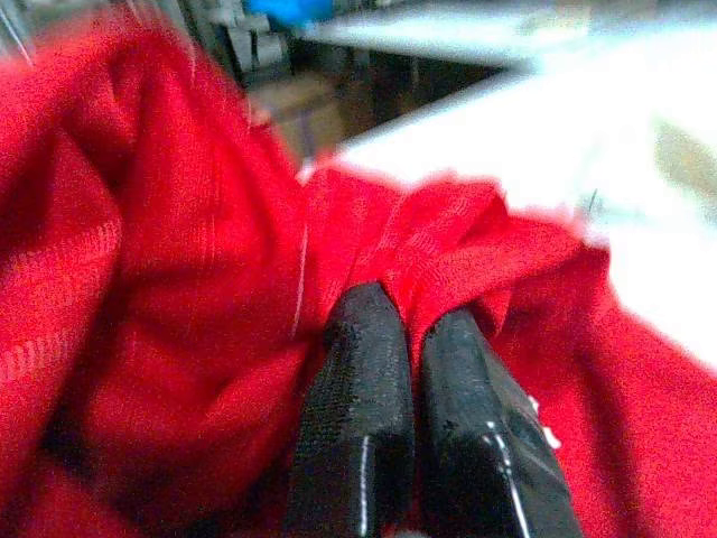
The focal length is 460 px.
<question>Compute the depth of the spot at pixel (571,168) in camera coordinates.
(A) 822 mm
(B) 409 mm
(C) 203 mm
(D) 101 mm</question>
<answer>B</answer>
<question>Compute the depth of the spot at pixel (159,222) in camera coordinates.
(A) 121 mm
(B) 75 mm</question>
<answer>B</answer>
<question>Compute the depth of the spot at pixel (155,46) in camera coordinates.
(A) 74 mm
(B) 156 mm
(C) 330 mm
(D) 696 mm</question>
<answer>A</answer>
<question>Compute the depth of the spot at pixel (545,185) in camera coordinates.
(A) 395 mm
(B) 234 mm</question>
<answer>A</answer>
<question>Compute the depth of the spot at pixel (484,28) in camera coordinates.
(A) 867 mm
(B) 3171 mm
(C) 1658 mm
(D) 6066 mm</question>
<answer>A</answer>
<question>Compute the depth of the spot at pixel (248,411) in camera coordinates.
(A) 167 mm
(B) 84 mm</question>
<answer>B</answer>
